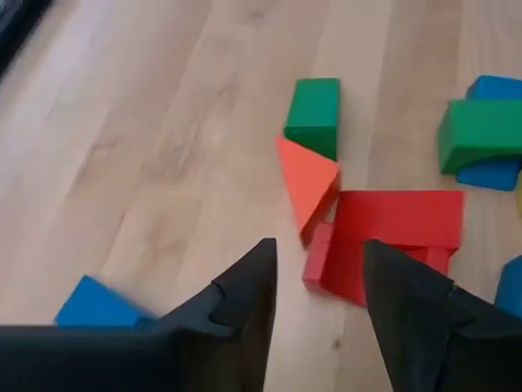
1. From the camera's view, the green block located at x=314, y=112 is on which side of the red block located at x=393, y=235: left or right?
left
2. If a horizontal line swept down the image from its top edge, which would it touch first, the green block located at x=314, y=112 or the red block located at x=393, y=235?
the green block
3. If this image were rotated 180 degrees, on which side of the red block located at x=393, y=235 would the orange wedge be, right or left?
right
